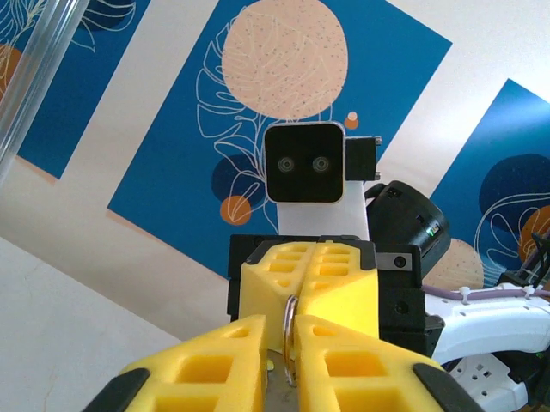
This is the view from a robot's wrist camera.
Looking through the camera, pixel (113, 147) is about 67.1 centimeters away.
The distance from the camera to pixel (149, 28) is 64.1 centimeters.
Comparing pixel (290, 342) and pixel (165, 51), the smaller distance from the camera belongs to pixel (290, 342).
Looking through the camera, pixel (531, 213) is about 65.9 centimeters away.
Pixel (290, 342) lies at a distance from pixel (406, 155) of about 63.1 centimeters.
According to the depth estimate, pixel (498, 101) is 63.6 centimeters from the camera.
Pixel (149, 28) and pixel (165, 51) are 5.2 centimeters apart.
